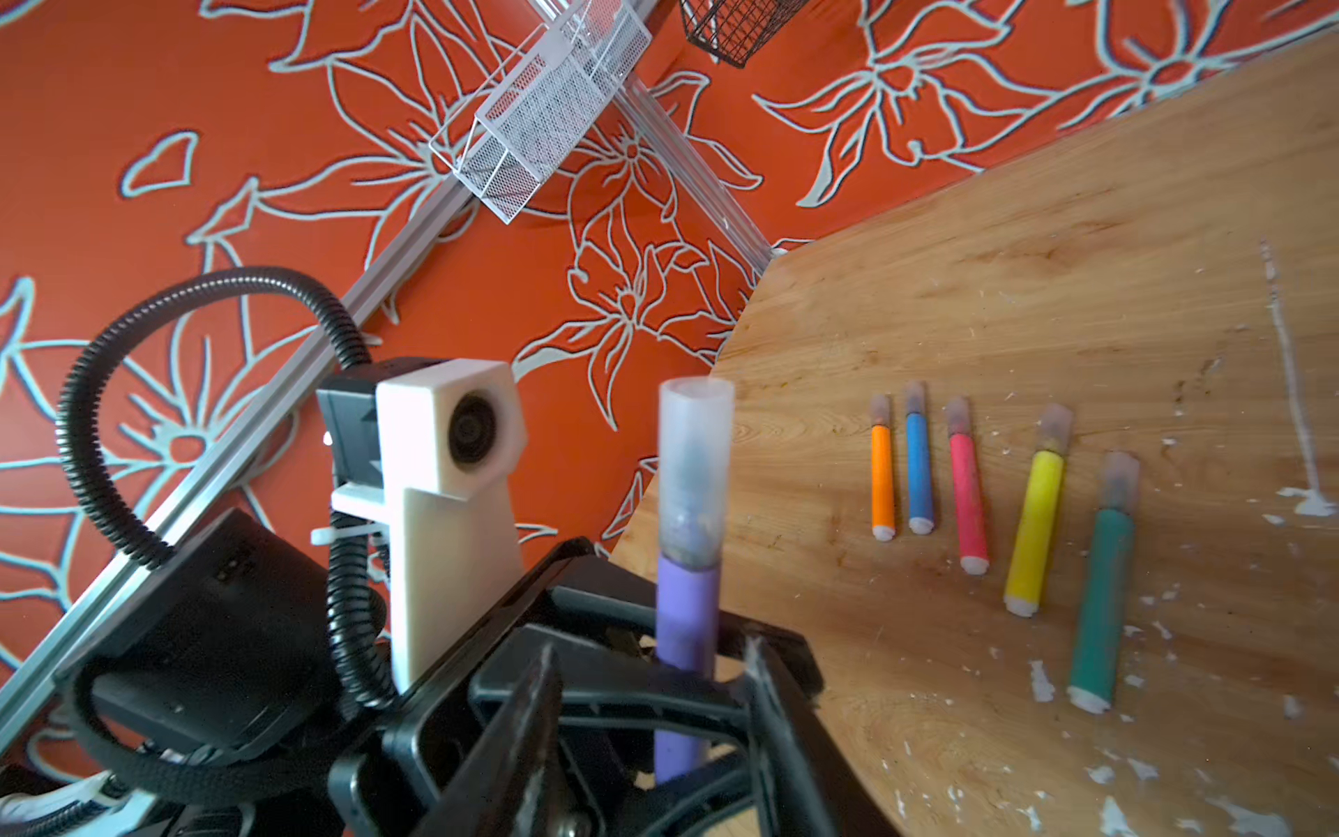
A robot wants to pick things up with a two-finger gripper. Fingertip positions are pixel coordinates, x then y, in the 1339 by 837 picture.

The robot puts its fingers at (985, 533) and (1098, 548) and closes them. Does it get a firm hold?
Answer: No

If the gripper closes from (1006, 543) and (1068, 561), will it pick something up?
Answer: Yes

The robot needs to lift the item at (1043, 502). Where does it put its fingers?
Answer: [[1010, 503], [1080, 510]]

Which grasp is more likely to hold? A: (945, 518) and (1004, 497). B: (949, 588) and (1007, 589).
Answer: A

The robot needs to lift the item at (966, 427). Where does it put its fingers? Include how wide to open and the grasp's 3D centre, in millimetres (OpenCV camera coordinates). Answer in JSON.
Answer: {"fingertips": [[942, 483], [997, 472]], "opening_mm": 35, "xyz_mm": [226, 49, 337]}

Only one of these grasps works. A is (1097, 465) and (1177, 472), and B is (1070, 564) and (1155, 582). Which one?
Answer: B

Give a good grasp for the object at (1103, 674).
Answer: [[1066, 566], [1158, 582]]

